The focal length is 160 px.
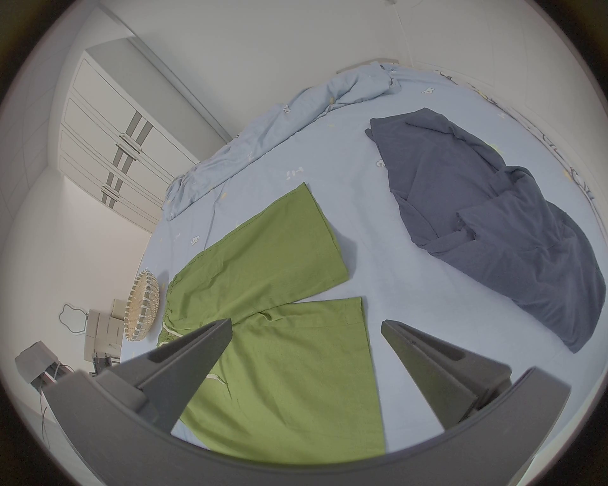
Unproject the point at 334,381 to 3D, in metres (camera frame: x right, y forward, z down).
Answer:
(0.038, 0.160, 0.165)

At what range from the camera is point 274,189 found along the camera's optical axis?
1.333ft

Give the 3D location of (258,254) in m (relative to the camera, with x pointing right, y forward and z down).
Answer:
(-0.087, 0.312, 0.021)

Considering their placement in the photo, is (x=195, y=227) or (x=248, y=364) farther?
(x=195, y=227)

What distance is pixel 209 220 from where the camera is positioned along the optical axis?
1.673 feet

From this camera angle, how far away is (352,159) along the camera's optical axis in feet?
1.076

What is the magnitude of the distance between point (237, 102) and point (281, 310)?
66.38 inches

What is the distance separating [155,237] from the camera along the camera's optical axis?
884 millimetres

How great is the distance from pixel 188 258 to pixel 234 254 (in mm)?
272

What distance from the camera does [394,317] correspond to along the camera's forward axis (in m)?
0.170

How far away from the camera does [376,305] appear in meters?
0.186

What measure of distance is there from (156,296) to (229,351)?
41.9 cm

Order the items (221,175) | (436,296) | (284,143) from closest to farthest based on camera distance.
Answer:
(436,296) → (284,143) → (221,175)

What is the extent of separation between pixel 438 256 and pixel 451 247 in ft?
0.065

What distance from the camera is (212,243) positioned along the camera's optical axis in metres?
0.431

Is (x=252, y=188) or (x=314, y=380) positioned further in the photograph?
(x=252, y=188)

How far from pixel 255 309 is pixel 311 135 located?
1.689 ft

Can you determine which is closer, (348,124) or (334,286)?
(334,286)

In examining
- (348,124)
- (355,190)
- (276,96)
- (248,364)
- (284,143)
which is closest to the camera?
(248,364)

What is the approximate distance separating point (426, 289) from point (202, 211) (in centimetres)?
71.0

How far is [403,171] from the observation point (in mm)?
244

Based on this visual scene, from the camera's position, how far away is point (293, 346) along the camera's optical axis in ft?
0.662

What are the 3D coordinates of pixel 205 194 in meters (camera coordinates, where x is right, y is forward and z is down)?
(-0.452, 0.670, -0.224)
